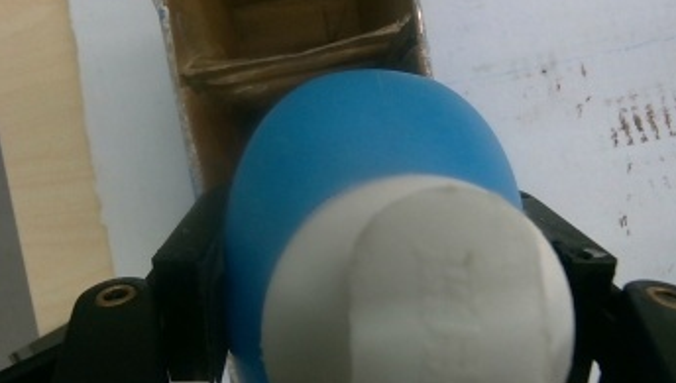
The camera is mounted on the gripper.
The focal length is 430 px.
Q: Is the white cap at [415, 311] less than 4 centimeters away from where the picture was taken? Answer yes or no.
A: no
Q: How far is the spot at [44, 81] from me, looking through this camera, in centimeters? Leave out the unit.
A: 35.0
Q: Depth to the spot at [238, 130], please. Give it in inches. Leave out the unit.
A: 9.9
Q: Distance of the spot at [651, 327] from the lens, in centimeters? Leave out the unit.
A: 6.3
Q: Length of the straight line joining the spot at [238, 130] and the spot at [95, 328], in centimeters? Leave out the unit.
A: 20.0
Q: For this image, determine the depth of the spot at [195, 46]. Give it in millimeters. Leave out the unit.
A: 192
